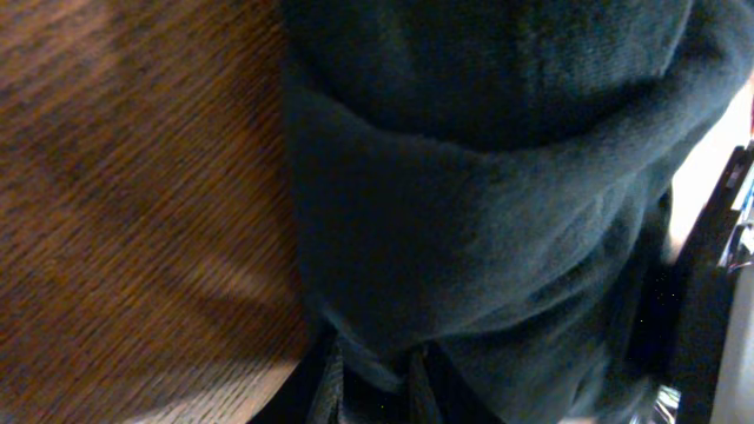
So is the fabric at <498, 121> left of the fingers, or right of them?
For the fabric at <498, 121>, it's right.
